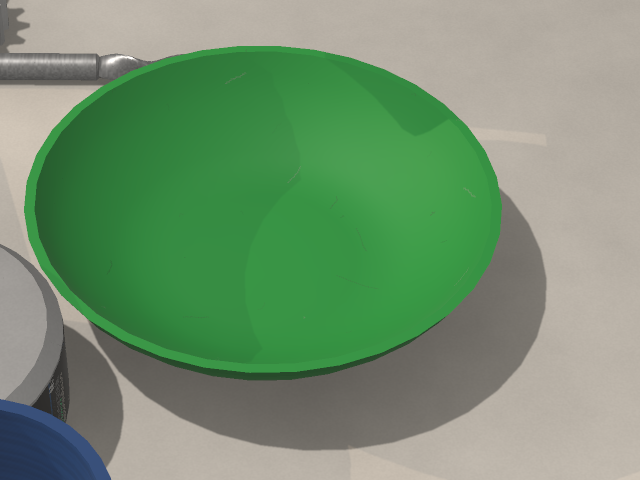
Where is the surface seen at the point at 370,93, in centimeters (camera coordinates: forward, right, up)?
(56.0, 1.6, 4.6)

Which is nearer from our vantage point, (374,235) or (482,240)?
(482,240)

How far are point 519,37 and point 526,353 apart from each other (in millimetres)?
149

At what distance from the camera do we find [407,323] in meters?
0.503

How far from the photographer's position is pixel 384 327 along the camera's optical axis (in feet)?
1.669

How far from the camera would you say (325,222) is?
1.795 feet

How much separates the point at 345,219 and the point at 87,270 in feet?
0.274

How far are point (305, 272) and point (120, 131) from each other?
0.075m

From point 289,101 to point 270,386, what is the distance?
106 millimetres

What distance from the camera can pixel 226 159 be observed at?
562mm

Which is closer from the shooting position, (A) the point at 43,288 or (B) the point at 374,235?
(A) the point at 43,288

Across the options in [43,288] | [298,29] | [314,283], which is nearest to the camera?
[43,288]

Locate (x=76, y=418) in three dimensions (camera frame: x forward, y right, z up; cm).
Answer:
(49.3, -6.8, -5.0)

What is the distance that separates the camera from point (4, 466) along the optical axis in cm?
40.7

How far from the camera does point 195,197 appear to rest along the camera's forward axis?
0.553m

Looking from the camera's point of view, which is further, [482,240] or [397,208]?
[397,208]

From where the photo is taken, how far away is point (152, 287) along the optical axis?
525 mm

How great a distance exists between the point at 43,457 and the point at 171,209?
0.526 feet

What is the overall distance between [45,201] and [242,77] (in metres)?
0.084

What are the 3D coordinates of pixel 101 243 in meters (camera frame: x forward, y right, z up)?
(0.529, -0.065, -0.001)

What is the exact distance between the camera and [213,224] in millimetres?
545

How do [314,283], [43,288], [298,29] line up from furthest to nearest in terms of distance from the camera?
[298,29]
[314,283]
[43,288]

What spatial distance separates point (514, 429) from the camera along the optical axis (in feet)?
1.627
